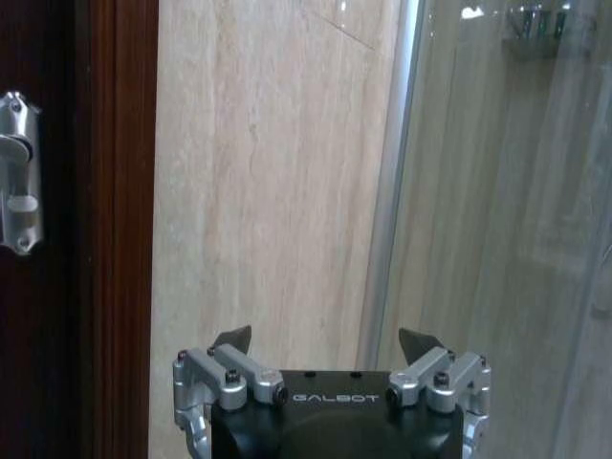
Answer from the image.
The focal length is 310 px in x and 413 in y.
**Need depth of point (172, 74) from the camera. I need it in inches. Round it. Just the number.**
15

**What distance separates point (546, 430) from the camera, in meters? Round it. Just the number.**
0.54

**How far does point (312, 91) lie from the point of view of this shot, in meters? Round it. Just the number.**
0.50

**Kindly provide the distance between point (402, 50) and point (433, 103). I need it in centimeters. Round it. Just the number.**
10

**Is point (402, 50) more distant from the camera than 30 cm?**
yes

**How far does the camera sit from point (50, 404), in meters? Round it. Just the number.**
0.41

